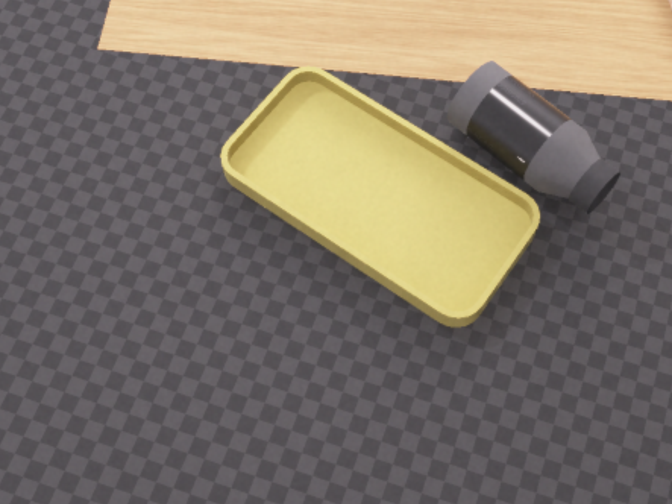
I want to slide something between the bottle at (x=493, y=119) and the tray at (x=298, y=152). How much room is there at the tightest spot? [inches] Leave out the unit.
0.2
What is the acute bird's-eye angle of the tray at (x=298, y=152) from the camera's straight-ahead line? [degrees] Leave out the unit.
51
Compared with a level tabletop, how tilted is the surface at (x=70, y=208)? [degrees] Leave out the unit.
0
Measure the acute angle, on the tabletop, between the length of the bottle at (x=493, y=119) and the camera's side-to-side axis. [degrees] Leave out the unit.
44
